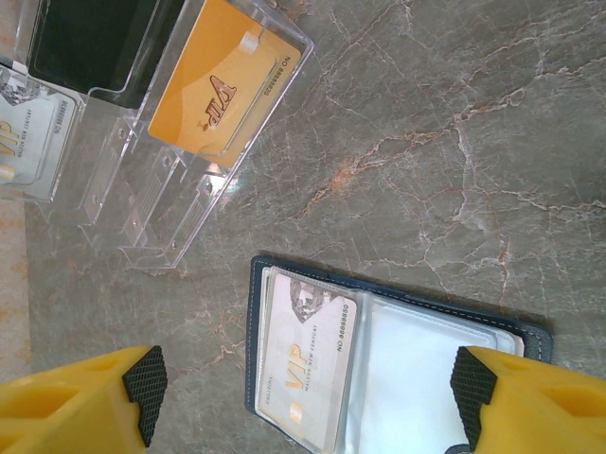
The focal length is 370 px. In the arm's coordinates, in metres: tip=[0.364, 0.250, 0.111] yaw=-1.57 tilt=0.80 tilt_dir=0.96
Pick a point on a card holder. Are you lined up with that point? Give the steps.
Card holder: at (253, 340)
Where the gripper would land, going straight down: (438, 299)
Offset right in the picture ≈ -0.115 m
Offset up in the picture ≈ -0.043 m
Picture right, in the arm's axes = (cos(yaw), sin(yaw)) = (cos(-1.57), sin(-1.57)) = (0.001, -1.000)
Picture up, in the arm's axes = (-sin(yaw), cos(yaw)) = (1.000, 0.001)
Move = offset right × picture right + offset up × picture up = -0.115 × (0.001, -1.000) + (-0.043) × (1.000, 0.001) = (-0.043, 0.115) m
Target = tip + move = (0.364, 0.250) + (-0.043, 0.115) = (0.321, 0.365) m
Length of the move = √((-0.043)² + 0.115²) = 0.123 m
Lined up (within 0.02 m)? 0.123 ≥ 0.02, so no
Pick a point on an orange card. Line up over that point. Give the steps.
Orange card: at (222, 80)
Where the gripper would land, going straight down: (438, 299)
Offset right in the picture ≈ -0.108 m
Offset up in the picture ≈ 0.111 m
Picture right, in the arm's axes = (cos(yaw), sin(yaw)) = (cos(-1.57), sin(-1.57)) = (0.001, -1.000)
Picture up, in the arm's axes = (-sin(yaw), cos(yaw)) = (1.000, 0.001)
Move = offset right × picture right + offset up × picture up = -0.108 × (0.001, -1.000) + 0.111 × (1.000, 0.001) = (0.111, 0.108) m
Target = tip + move = (0.364, 0.250) + (0.111, 0.108) = (0.475, 0.358) m
Length of the move = √(0.111² + 0.108²) = 0.155 m
Lined up already (within 0.02 m)? 0.155 ≥ 0.02, so no
